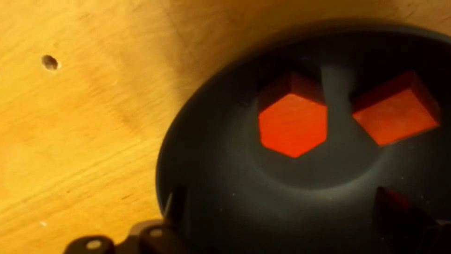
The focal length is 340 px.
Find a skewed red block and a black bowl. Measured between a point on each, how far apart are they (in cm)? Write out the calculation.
Skewed red block: pixel (396, 109), depth ≈ 17.6 cm
Black bowl: pixel (278, 213), depth ≈ 24.6 cm
Gap in the image plane ≈ 7.9 cm
Depth gap = 24.6 - 17.6 = 7.0 cm
Distance = √(gap in the image plane² + depth gap²) = √(7.9² + 7.0²) = 10.6 cm
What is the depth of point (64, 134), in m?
0.24
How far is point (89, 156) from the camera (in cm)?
25.0
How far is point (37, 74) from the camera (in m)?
0.21
